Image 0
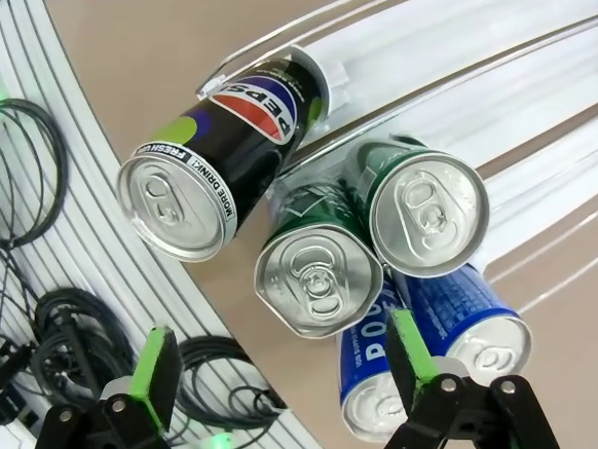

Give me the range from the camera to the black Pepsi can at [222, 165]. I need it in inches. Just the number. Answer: 5.7
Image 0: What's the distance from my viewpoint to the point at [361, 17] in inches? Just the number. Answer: 10.3
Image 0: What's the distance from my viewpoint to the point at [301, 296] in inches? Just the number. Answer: 6.4
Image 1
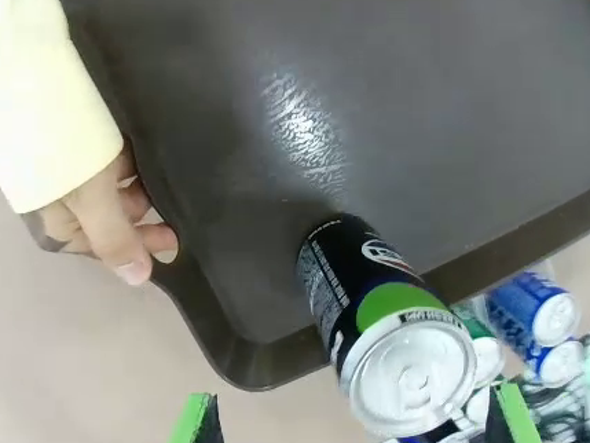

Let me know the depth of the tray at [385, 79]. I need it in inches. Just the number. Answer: 11.0
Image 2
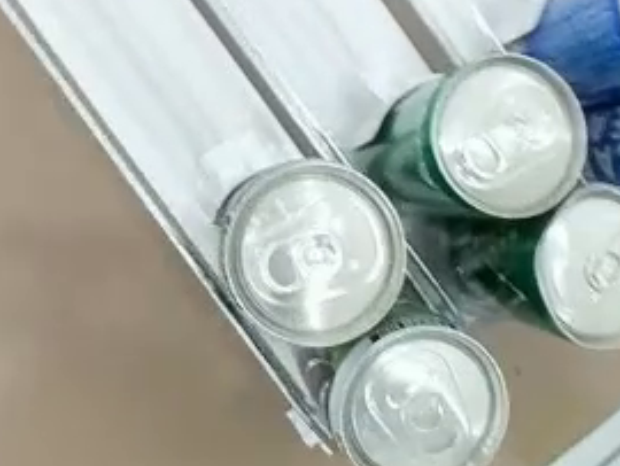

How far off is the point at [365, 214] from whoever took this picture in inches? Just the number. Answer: 9.5
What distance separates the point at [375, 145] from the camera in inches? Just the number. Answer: 13.6
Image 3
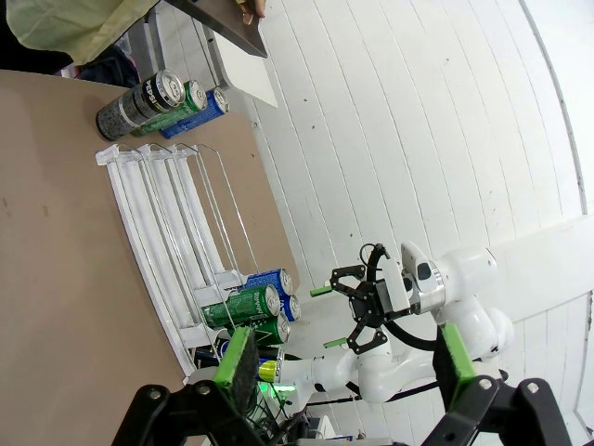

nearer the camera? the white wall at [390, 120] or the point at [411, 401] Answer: white wall at [390, 120]
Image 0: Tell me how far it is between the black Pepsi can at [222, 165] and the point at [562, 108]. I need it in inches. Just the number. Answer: 10.1
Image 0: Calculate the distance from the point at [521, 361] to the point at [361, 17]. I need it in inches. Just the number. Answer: 10.3
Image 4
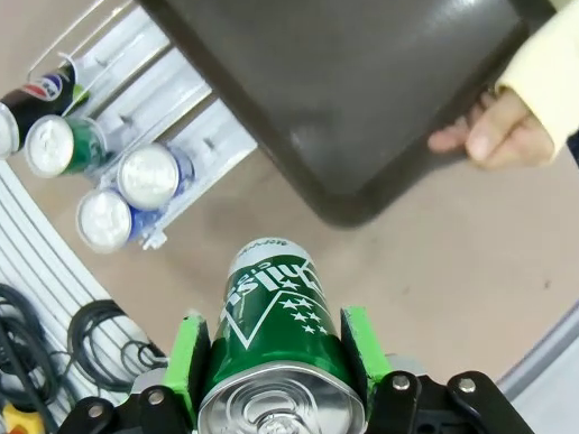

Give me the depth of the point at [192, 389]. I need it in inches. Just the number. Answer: 4.1
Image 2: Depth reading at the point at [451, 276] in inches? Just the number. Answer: 14.9
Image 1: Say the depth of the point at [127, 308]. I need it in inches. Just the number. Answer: 19.4
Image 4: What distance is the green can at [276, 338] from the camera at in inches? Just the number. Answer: 4.4
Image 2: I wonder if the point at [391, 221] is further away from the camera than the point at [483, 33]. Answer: nope
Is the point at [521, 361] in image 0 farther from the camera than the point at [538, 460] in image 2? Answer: nope
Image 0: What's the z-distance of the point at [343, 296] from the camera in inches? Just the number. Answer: 6.4
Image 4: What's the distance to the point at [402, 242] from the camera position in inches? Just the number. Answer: 18.2
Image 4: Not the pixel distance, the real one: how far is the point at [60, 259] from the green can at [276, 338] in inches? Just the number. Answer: 22.2
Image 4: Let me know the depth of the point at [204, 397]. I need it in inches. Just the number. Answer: 4.1
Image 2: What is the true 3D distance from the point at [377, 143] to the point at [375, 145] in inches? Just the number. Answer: 0.2
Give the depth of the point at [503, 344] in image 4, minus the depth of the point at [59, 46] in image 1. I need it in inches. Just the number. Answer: 10.2
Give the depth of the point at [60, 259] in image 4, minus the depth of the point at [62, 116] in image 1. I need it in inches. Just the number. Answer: 14.1
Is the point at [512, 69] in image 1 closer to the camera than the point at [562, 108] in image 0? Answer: nope
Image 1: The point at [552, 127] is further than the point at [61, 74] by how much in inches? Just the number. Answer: 4.2
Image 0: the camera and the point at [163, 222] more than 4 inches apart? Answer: yep
